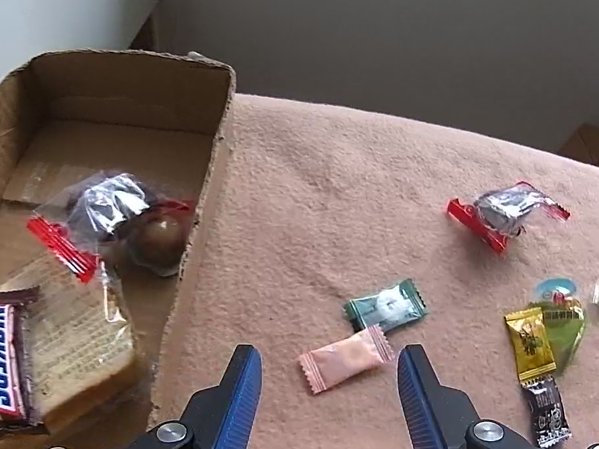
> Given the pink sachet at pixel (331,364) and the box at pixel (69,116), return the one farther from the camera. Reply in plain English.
In terms of distance to the camera, between the pink sachet at pixel (331,364) and the box at pixel (69,116) the larger belongs to the box.
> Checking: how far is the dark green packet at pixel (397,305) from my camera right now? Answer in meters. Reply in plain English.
The photo places the dark green packet at pixel (397,305) at a depth of 0.230 m.
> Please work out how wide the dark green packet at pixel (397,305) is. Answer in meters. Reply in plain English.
From the image, the width of the dark green packet at pixel (397,305) is estimated at 0.023 m.
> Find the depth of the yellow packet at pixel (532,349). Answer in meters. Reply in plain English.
The depth at the yellow packet at pixel (532,349) is 0.229 m.
